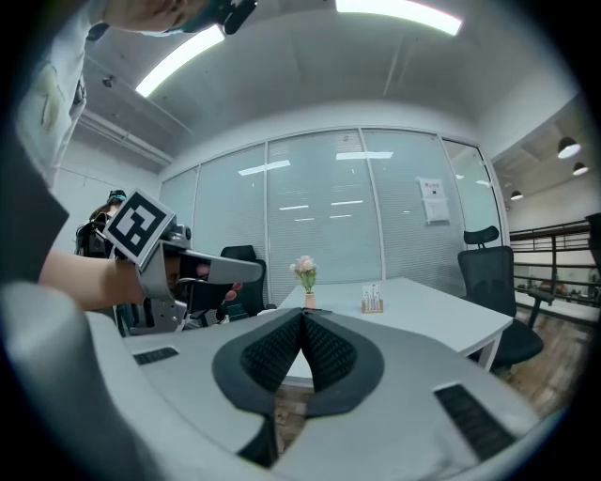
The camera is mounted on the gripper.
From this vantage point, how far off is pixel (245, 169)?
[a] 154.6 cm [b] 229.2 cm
[a]
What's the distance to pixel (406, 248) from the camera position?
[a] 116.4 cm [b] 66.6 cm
[a]
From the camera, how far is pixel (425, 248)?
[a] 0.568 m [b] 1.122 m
[b]
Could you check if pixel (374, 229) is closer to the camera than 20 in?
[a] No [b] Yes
[a]
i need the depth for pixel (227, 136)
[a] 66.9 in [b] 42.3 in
[a]
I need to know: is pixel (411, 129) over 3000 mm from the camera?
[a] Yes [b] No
[b]
